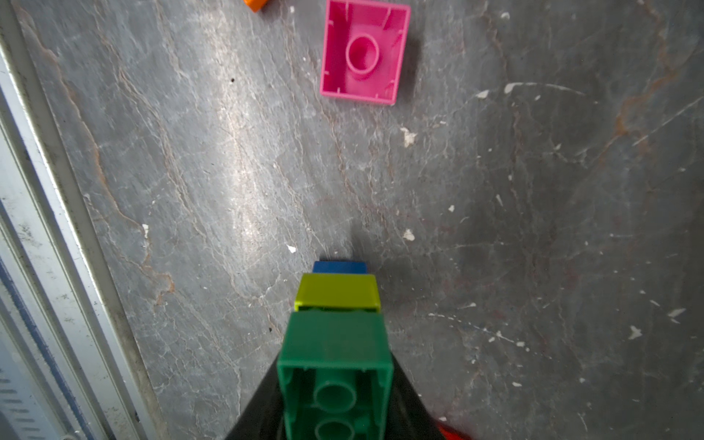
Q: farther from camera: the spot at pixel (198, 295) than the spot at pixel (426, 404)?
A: no
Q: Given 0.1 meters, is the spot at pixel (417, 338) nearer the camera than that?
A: no
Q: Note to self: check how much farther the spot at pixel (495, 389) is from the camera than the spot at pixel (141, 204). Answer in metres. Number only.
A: 0.037
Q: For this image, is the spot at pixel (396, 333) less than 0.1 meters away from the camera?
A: no
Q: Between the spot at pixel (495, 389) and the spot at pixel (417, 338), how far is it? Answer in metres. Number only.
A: 0.077
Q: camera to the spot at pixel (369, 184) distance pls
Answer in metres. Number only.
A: 0.139
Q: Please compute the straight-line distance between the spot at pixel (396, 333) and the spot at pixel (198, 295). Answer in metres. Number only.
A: 0.139
